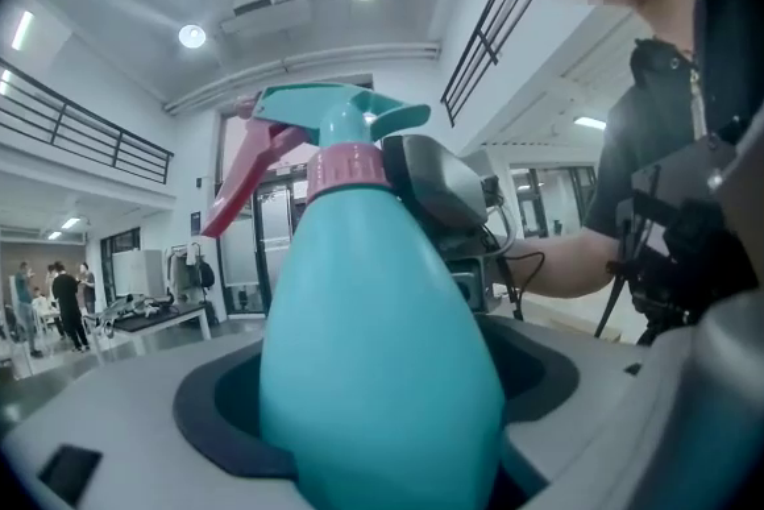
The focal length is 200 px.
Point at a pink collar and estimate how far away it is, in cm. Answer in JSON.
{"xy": [345, 169], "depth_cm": 8.0}
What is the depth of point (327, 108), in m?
0.119
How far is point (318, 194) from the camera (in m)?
0.077
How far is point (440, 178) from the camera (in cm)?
10.0
